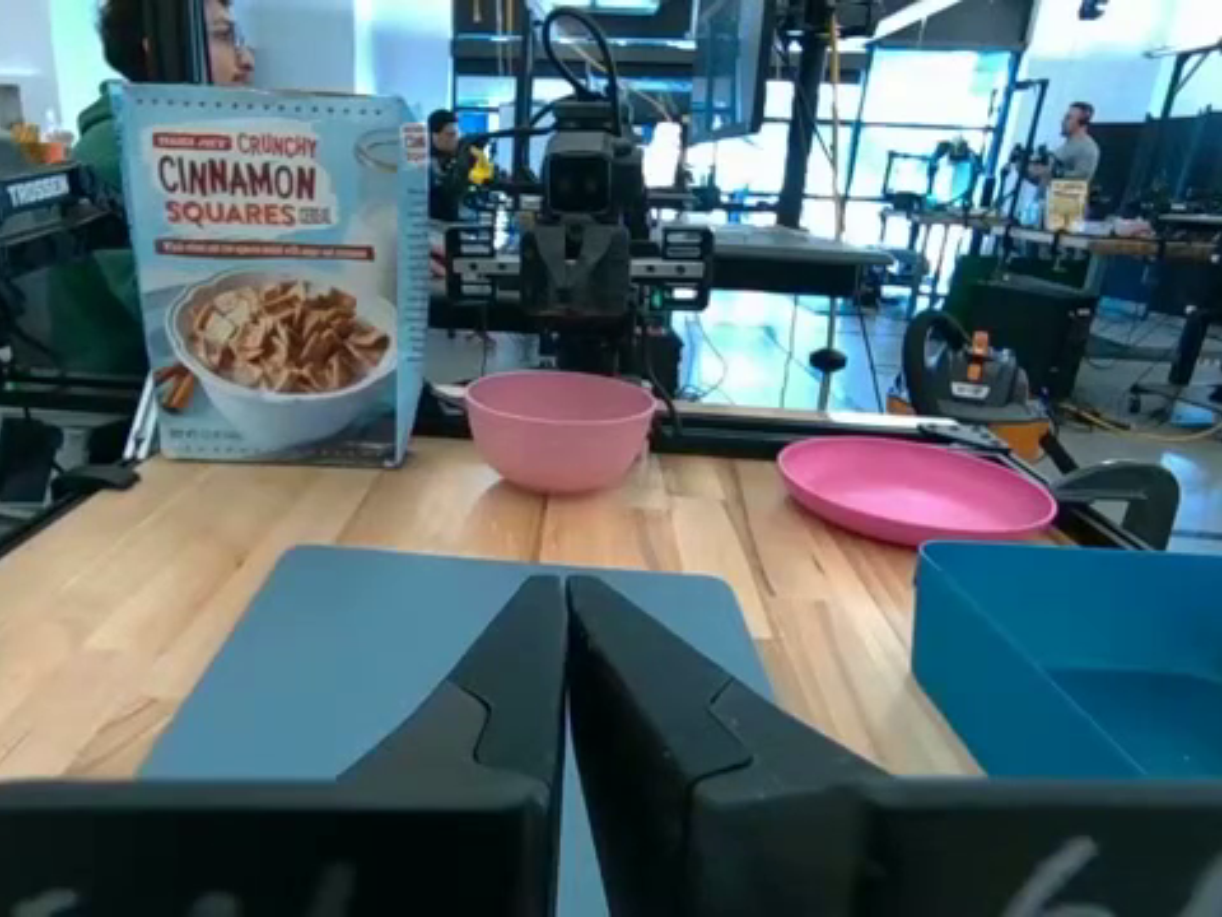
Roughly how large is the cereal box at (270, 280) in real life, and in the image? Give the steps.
Physical size ≈ 27.2 cm
Opposite edges: (265, 458), (276, 94)
Size in pixels = √((276 − 265)² + (458 − 94)²) = 364 px
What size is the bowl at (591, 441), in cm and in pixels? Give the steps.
Physical size ≈ 13.0 cm
Opposite edges: (474, 433), (647, 433)
Size in pixels = 647 − 474 = 173 px
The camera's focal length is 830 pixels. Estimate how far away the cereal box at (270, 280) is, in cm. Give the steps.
Depth = focal length × physical size / size in pixels = 830 × 27.2 / 364 = 62.0 cm
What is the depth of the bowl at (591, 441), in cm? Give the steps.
Depth = focal length × physical size / size in pixels = 830 × 13.0 / 173 = 62.4 cm
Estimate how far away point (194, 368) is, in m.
0.65
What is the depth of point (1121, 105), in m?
4.37
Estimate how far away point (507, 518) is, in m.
0.59
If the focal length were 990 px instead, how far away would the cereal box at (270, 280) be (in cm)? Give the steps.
Depth = focal length × physical size / size in pixels = 990 × 27.2 / 364 = 74.0 cm
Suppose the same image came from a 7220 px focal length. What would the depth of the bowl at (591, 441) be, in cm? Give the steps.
Depth = focal length × physical size / size in pixels = 7220 × 13.0 / 173 = 542.5 cm
